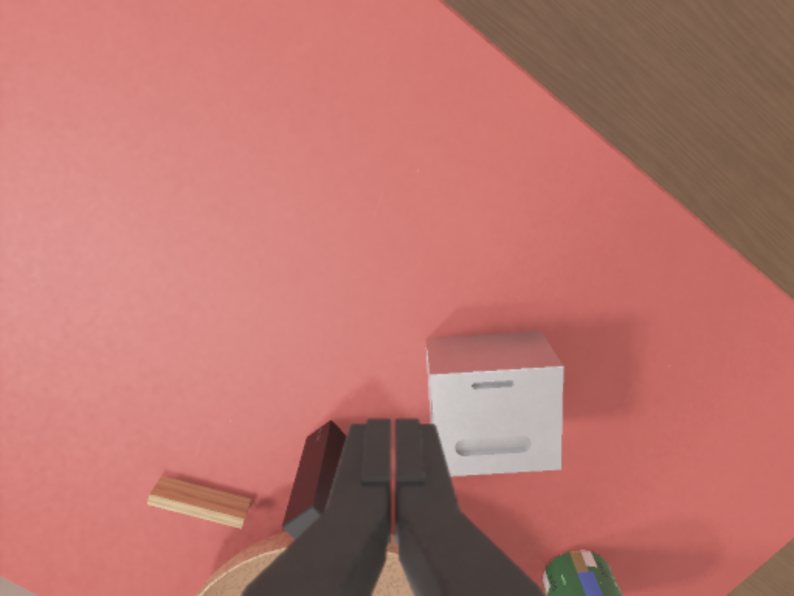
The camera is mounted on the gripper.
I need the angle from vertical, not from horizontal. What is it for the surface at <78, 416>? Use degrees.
90 degrees
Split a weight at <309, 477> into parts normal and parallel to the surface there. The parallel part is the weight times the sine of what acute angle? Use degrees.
90 degrees
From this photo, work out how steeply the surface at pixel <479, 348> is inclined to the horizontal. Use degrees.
90 degrees
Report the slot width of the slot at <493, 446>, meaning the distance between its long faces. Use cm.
1.2 cm
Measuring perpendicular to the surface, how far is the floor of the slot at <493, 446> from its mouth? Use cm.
0.5 cm
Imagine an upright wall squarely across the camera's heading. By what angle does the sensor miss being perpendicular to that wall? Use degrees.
18 degrees
